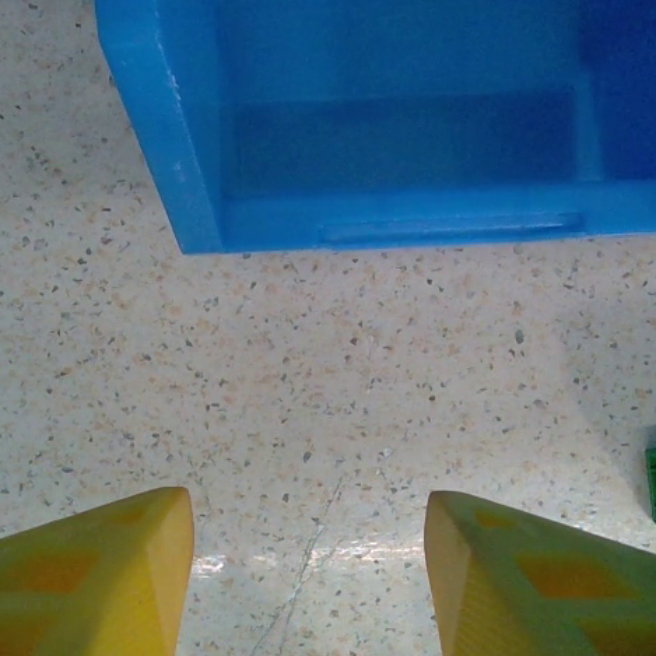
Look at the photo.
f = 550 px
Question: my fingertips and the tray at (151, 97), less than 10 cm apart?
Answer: yes

